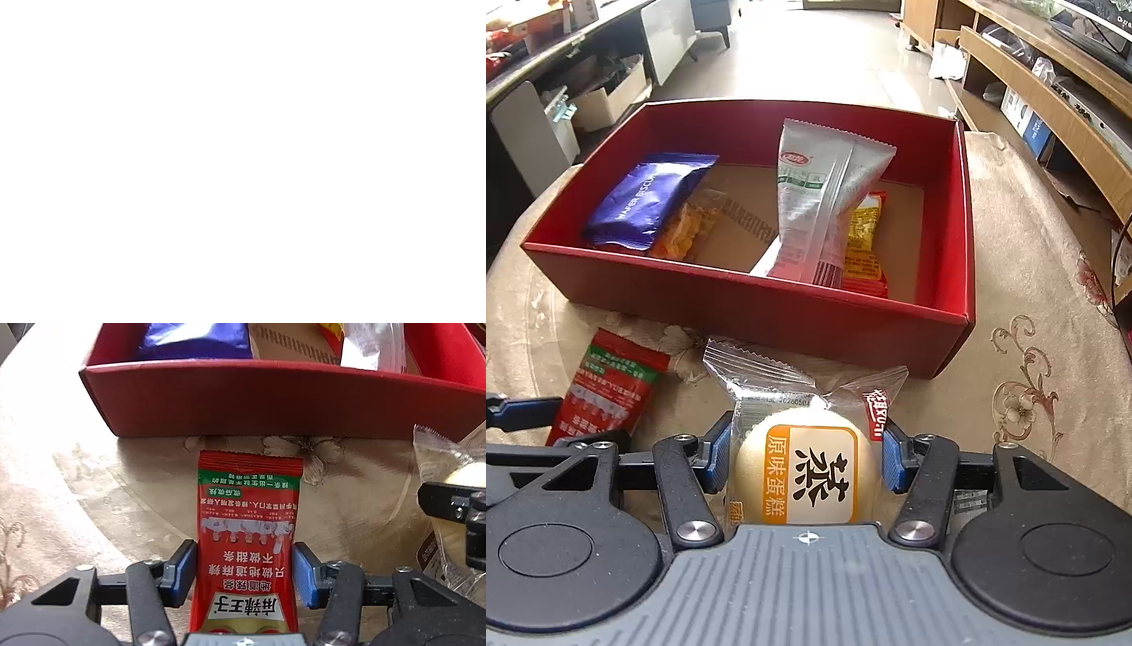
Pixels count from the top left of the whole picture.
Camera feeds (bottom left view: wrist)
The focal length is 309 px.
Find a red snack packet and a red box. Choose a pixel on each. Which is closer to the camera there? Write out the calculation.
Red snack packet: pixel (248, 520), depth ≈ 14.7 cm
Red box: pixel (283, 401), depth ≈ 17.0 cm
Compare the depths: 14.7 < 17.0
Closer: red snack packet
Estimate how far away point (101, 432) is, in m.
0.202
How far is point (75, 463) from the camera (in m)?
0.192
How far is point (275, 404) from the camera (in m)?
0.174
